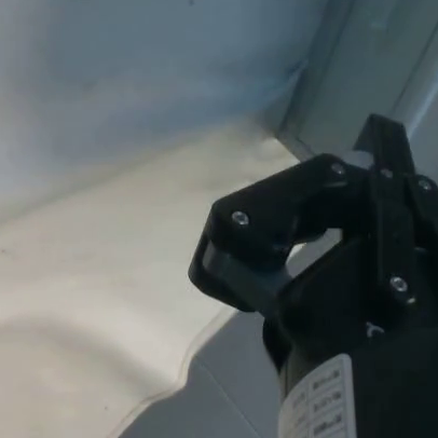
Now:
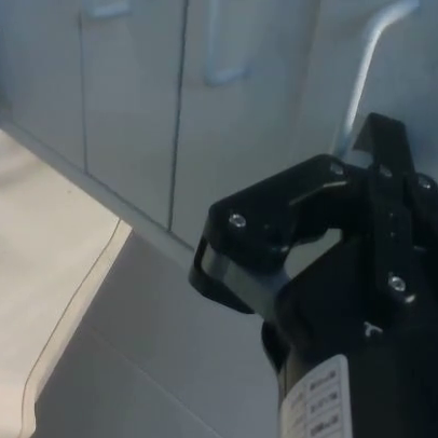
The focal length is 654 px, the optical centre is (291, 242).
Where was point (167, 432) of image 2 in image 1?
[220, 435]
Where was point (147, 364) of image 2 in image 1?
[216, 367]
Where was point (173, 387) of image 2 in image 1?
[235, 395]
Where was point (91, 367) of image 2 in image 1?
hidden
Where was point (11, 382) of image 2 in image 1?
[185, 340]
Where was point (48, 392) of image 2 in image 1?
hidden
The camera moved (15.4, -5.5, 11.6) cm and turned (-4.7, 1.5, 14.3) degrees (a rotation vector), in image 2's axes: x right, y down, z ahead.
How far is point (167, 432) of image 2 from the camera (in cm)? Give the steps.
In image 1: (220, 435)
Lens distortion: small
Corrected for the turn = (220, 435) rotated by (4.7, -1.5, -14.3) degrees = (247, 392)
Shift in x = 247 - 167 = 80 px
Pixels from centre = 247 - 291 = -44 px
Depth = (focal length * move right - pixels from centre * move ahead) / shift = (654 * 15.4 - (-44) * 11.6) / 80 = (10071.6 - (-510.4)) / 80 = 10582 / 80 = 132.3 cm
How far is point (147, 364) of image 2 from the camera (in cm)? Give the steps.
In image 1: (216, 367)
Lens distortion: small
Corrected for the turn = (216, 367) rotated by (4.7, -1.5, -14.3) degrees = (226, 329)
Shift in x = 226 - 147 = 79 px
Pixels from centre = 226 - 291 = -65 px
Depth = (focal length * move right - pixels from centre * move ahead) / shift = (654 * 15.4 - (-65) * 11.6) / 79 = (10071.6 - (-754)) / 79 = 10825.6 / 79 = 137.0 cm
